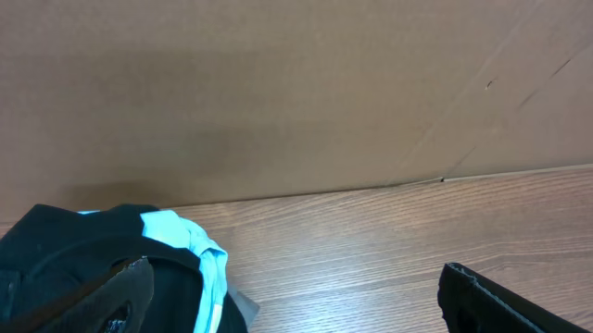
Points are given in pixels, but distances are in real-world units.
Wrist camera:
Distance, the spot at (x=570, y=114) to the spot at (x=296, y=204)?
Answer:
About 46.7 centimetres apart.
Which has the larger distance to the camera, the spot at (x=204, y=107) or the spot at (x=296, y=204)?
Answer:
the spot at (x=296, y=204)
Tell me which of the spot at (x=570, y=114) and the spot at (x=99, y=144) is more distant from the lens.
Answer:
The spot at (x=570, y=114).
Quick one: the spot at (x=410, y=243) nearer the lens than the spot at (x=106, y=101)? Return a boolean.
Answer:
False
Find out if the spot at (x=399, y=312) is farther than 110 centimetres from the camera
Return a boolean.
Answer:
False
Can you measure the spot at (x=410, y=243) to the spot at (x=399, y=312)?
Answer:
Straight line: 11.5 centimetres.
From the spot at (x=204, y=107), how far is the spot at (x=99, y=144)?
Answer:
Just about 13.4 centimetres.
